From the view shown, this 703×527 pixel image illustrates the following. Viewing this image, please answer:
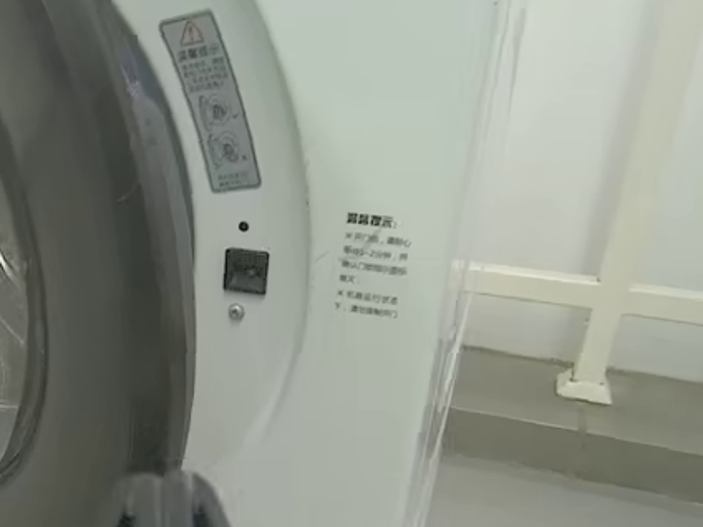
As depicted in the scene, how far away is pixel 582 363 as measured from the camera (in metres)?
1.347

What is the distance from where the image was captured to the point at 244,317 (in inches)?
16.93

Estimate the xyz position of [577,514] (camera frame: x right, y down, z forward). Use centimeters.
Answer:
(30.6, 34.5, 117.3)

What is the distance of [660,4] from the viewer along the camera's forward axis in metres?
1.305

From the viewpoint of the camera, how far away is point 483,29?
36.8cm

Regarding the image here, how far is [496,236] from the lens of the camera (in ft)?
4.583

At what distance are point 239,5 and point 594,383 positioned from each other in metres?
1.081

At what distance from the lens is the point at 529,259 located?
55.26 inches

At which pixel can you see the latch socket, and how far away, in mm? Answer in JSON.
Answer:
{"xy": [247, 269], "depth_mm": 425}

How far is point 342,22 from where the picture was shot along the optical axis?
0.375 meters

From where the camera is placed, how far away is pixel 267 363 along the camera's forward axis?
17.04 inches

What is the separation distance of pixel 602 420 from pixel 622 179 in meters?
0.341

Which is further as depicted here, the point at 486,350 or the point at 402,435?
the point at 486,350

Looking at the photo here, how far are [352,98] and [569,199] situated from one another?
1045 millimetres

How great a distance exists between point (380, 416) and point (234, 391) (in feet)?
0.270

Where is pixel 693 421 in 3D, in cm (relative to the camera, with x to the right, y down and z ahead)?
(49.2, 24.1, 132.5)
